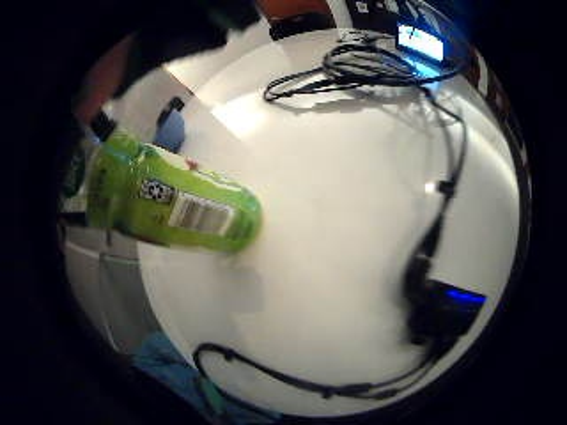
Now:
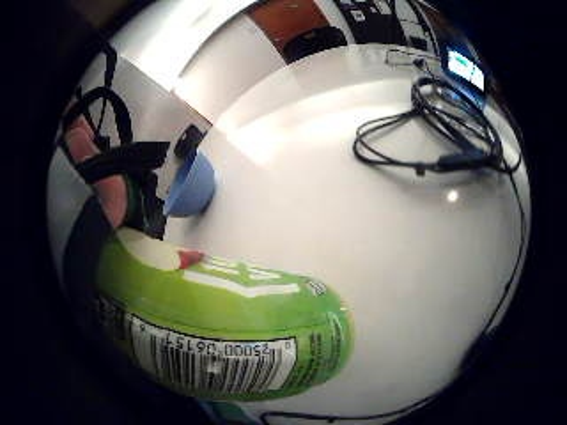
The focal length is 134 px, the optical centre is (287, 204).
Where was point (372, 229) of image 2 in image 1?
[257, 133]
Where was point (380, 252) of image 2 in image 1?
[257, 144]
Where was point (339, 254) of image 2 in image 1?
[236, 149]
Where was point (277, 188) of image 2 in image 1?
[218, 125]
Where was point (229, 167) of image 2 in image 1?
[197, 121]
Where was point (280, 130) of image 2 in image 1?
[233, 93]
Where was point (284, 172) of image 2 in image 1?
[224, 116]
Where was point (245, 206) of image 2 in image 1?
[199, 140]
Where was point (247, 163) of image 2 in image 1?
[207, 116]
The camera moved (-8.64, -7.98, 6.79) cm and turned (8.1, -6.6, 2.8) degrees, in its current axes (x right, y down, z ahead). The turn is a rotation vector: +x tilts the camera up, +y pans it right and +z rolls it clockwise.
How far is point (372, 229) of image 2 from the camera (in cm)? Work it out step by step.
Same point in image 1: (257, 133)
Lens distortion: too large to triangulate
Depth ≈ 9.0 cm
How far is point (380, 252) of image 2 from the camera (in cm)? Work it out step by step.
Same point in image 1: (257, 144)
Lens distortion: too large to triangulate
Depth ≈ 8.2 cm
